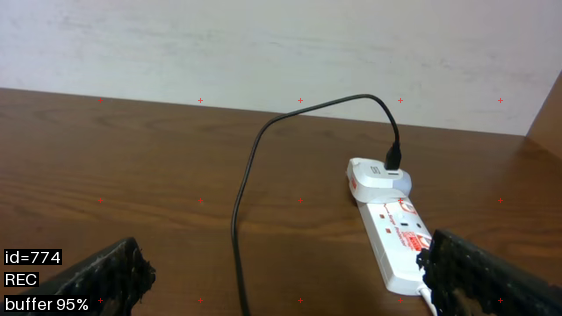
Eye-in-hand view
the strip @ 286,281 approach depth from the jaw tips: 12.3 centimetres
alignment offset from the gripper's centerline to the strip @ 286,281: right by 0.6 centimetres / down by 14.7 centimetres
